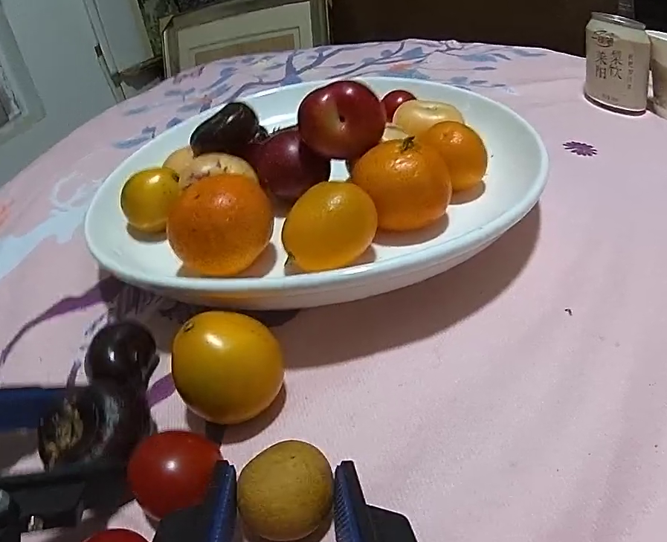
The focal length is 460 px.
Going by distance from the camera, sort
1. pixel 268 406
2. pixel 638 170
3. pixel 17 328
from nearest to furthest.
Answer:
1. pixel 268 406
2. pixel 17 328
3. pixel 638 170

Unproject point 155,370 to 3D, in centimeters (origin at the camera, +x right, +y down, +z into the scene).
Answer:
(-7.5, 4.0, 17.9)

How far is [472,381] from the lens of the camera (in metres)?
0.152

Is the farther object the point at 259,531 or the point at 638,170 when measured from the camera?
the point at 638,170

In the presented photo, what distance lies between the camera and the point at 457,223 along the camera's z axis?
214 mm

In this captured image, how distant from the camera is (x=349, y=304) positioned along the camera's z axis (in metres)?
0.192

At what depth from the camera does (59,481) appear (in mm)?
110

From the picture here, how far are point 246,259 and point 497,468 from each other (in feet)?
0.419

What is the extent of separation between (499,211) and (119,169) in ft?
0.764

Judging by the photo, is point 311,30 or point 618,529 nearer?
point 618,529

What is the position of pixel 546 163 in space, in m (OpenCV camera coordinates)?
(0.101, -0.055, 0.199)

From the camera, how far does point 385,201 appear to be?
19.6cm

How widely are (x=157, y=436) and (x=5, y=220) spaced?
353mm

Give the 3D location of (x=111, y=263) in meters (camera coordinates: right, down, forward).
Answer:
(-0.094, -0.006, 0.181)

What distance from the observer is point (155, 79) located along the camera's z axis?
1.568m

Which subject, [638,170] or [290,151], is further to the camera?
[638,170]

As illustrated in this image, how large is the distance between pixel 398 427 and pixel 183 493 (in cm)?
7.1

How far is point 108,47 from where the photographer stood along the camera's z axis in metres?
1.347

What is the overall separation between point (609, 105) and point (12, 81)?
153.6 cm

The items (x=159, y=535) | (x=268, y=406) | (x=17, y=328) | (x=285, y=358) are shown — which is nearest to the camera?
(x=159, y=535)

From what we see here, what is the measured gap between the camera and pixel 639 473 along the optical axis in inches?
4.29

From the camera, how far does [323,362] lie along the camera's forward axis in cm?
17.0

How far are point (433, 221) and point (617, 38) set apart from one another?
31.1cm
